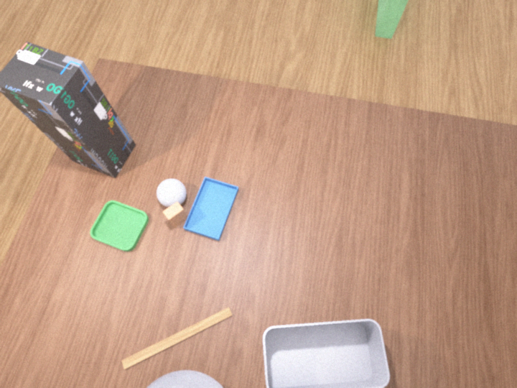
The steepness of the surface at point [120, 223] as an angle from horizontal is 0 degrees.
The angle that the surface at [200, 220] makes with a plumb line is 90 degrees.
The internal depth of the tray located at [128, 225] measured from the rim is 1.0 cm.
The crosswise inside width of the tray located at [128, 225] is 7.5 cm.
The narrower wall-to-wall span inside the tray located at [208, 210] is 6.9 cm.
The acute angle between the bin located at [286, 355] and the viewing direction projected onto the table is 86 degrees.
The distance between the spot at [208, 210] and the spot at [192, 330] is 22.6 cm.
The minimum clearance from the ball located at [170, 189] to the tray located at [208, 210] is 1.9 cm.
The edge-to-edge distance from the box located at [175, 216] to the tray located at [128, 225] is 4.0 cm.
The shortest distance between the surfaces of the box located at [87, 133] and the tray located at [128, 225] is 5.5 cm.
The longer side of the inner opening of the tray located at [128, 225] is 8.5 cm.
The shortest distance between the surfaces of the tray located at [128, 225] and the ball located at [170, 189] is 3.7 cm.
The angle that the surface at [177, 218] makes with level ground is 89 degrees.
